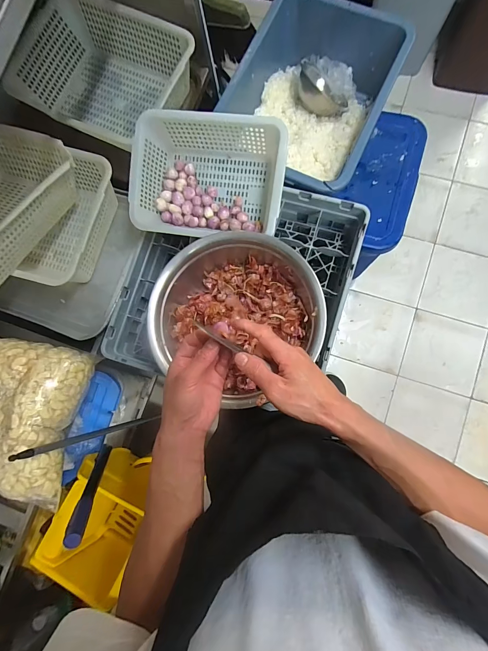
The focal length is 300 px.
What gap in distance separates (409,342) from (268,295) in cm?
91.7

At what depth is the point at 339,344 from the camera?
51.80 inches

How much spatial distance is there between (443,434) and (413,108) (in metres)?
1.51

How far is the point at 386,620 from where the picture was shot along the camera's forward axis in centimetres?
16.3

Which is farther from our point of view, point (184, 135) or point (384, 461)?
point (184, 135)

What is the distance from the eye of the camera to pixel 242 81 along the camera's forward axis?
33.51 inches

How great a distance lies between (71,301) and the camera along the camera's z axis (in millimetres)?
770

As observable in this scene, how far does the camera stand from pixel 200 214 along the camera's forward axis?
71.4cm

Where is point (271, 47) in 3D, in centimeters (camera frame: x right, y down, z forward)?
(8.1, -78.3, 88.9)

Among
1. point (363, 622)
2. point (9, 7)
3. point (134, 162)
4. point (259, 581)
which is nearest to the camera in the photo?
point (363, 622)

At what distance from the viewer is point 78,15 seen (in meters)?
0.81

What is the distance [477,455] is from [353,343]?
0.67 meters

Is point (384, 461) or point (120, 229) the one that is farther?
point (120, 229)

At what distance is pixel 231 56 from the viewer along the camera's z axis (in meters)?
1.00

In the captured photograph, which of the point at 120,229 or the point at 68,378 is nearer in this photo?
the point at 68,378

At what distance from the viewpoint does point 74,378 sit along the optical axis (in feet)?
2.24

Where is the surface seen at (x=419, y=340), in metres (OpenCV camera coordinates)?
(0.758, 0.067, 1.284)

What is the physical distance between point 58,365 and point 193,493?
0.48 meters

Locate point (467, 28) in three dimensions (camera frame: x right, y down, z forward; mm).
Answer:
(931, -1227, 1276)

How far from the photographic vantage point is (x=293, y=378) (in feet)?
1.05

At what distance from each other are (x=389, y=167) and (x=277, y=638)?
1.10m

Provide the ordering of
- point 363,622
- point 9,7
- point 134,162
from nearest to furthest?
1. point 363,622
2. point 9,7
3. point 134,162

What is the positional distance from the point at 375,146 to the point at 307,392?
961mm
